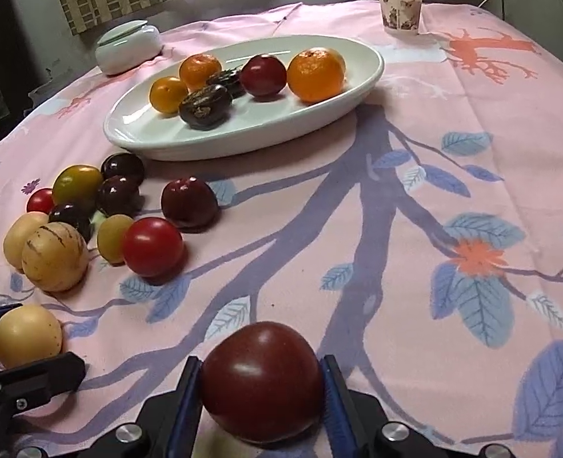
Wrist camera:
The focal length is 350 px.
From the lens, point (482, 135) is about 22cm away.
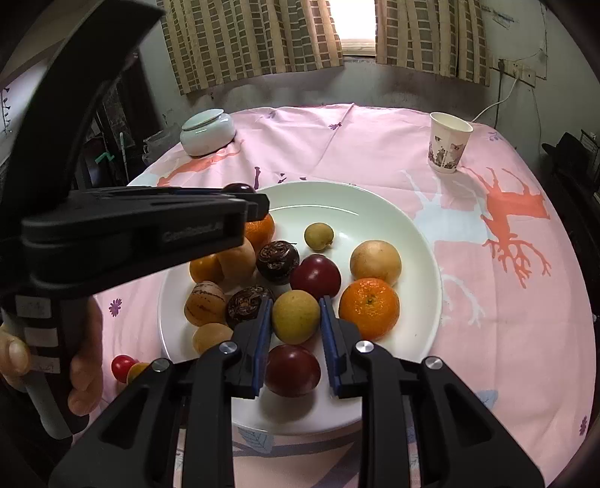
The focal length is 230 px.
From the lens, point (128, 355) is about 18cm away.
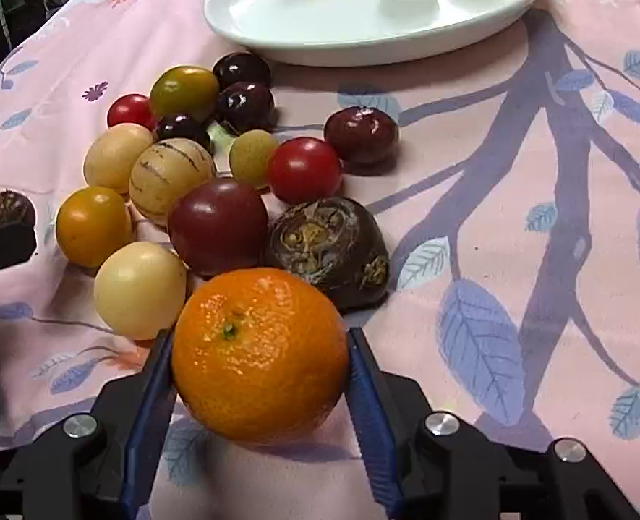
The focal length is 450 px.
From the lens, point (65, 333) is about 18cm away.
